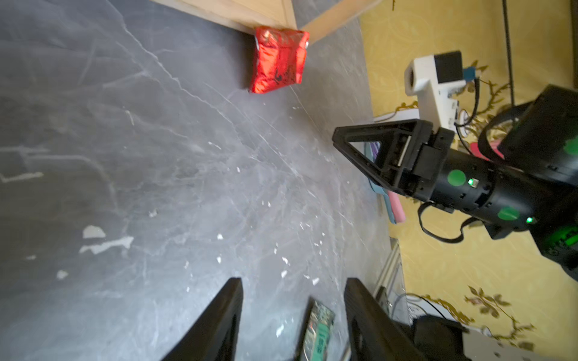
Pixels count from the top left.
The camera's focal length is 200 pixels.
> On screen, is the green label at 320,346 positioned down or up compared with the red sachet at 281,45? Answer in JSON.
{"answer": "down"}
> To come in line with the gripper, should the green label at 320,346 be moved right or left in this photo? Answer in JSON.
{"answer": "left"}
